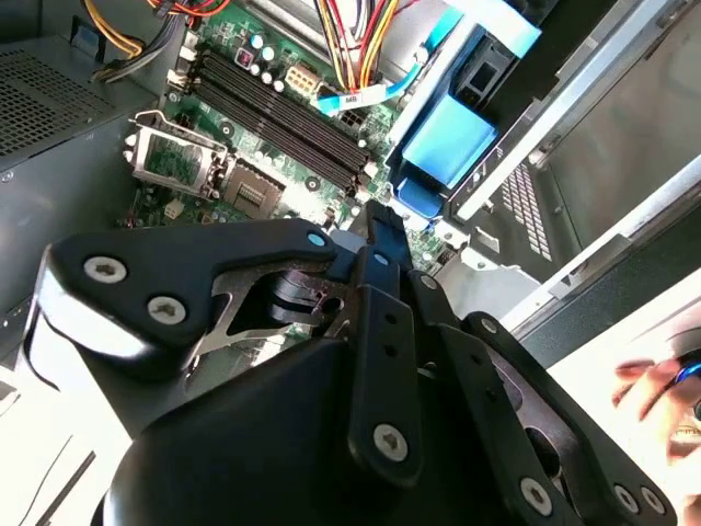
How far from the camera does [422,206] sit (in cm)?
15.8

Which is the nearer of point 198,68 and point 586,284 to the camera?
point 586,284

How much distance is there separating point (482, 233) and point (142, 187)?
0.31 meters

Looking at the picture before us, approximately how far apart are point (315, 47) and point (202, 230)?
23.3 cm

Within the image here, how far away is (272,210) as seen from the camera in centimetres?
35.3

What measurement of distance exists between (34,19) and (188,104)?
0.12 meters

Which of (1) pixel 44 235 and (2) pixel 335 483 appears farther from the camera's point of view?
(1) pixel 44 235

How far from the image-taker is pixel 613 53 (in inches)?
4.97

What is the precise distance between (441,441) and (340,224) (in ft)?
0.90

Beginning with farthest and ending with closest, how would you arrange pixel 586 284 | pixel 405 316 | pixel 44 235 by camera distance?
pixel 44 235 > pixel 586 284 > pixel 405 316

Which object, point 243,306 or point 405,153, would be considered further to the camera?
point 405,153

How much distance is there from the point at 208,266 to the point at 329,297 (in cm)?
3.8

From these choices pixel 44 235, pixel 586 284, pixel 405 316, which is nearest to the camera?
pixel 405 316

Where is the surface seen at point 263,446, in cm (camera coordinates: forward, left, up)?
(6.2, 1.2, -2.7)

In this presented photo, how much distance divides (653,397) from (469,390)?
34.5cm

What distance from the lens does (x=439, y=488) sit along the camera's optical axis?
69 millimetres

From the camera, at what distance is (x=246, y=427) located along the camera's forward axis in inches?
2.50

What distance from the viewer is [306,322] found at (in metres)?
0.11

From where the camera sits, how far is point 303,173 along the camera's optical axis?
12.91 inches

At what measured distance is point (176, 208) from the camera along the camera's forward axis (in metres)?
0.36

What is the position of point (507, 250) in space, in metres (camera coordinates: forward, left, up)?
(0.179, -0.066, 0.004)

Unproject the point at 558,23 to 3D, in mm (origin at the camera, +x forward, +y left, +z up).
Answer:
(126, -61, 70)

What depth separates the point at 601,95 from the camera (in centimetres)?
26.3
